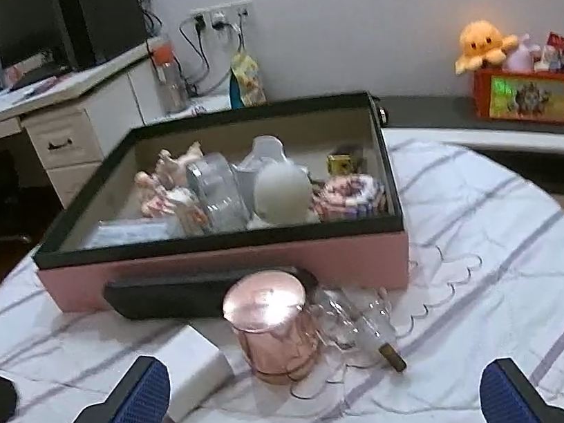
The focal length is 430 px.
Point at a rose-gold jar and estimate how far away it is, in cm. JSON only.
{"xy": [266, 309], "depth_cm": 22.1}
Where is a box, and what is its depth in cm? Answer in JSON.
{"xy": [546, 97], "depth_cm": 107.5}
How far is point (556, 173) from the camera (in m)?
1.076
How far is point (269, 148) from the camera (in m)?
0.356
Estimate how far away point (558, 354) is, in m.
0.217
